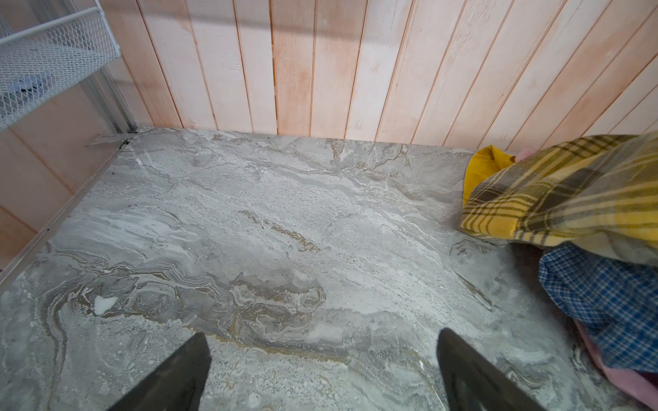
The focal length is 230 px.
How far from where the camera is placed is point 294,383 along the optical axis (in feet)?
0.674

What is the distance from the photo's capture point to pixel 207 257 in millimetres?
272

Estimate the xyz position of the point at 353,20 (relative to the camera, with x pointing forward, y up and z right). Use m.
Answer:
(0.341, 0.263, 0.045)

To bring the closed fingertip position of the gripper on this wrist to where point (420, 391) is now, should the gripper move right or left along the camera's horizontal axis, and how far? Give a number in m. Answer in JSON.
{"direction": "right", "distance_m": 0.089}

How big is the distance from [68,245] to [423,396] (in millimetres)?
410

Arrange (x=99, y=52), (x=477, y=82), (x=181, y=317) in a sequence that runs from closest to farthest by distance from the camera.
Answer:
(x=181, y=317) → (x=99, y=52) → (x=477, y=82)

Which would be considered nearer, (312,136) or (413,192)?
(413,192)

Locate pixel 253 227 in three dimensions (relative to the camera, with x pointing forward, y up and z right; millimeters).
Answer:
(303, -22, -91)

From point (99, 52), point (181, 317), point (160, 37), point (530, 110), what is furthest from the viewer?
point (530, 110)

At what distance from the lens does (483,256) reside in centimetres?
30.3

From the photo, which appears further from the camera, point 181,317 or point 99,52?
point 99,52

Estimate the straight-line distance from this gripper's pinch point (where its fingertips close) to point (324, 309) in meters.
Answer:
0.159

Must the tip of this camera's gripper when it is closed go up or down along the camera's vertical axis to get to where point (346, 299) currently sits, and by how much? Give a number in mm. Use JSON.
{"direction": "down", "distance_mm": 41}

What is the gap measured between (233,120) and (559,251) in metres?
0.513

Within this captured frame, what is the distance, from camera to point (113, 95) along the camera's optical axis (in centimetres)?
39.4

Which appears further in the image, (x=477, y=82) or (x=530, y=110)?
(x=530, y=110)

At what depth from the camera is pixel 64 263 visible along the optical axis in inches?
10.05

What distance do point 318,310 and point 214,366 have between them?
0.106m

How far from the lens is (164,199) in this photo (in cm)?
32.1

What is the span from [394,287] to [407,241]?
0.067 metres

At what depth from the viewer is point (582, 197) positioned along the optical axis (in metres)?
0.202

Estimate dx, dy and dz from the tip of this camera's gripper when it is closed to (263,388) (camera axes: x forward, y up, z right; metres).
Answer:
(0.107, -0.095, -0.052)

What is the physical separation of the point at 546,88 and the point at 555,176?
293 mm

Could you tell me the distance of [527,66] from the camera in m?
0.386

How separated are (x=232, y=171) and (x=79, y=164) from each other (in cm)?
24.8

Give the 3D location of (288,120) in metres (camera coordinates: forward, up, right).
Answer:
(0.446, 0.162, -0.068)

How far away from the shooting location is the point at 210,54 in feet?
1.209
